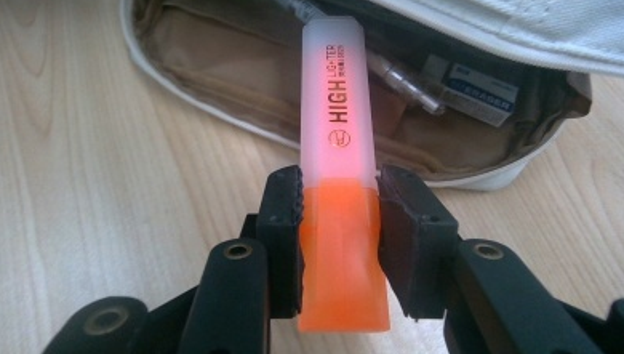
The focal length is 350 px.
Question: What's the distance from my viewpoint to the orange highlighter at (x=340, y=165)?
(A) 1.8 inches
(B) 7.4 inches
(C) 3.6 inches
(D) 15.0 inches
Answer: C

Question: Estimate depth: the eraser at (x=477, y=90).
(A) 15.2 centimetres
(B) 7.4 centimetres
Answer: A

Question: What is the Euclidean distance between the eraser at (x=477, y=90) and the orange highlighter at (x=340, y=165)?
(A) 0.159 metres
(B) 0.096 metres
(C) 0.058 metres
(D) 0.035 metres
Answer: B

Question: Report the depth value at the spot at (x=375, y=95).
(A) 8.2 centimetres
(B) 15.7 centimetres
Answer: B

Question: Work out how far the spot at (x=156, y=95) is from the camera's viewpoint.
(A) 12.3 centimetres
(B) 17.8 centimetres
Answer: B

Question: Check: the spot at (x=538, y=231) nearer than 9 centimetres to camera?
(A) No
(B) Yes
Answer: A

